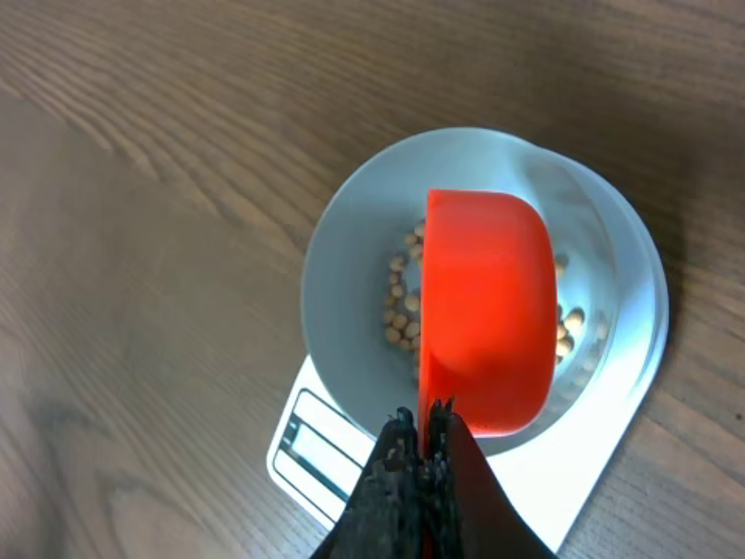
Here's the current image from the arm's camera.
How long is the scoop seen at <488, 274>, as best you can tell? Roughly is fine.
I'd say 6 cm.
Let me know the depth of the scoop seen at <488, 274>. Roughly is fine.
11 cm, roughly.
